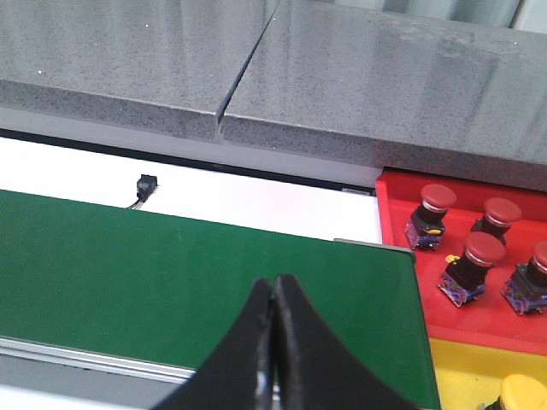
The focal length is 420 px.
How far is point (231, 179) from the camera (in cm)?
57.7
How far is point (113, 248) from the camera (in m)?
0.369
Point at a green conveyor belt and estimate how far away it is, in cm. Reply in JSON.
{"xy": [105, 279], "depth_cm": 34.4}
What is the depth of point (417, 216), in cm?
48.8
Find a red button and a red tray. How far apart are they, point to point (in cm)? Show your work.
Red button: pixel (438, 196), depth ≈ 46.2 cm
Red tray: pixel (487, 322), depth ≈ 42.9 cm
Offset across the image ≈ 13.3 cm
Depth offset = 46.2 - 42.9 = 3.3 cm
Total distance = √(offset across the image² + depth offset²) = √(13.3² + 3.3²) = 13.7 cm
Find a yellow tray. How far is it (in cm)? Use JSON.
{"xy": [470, 371], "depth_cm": 38.2}
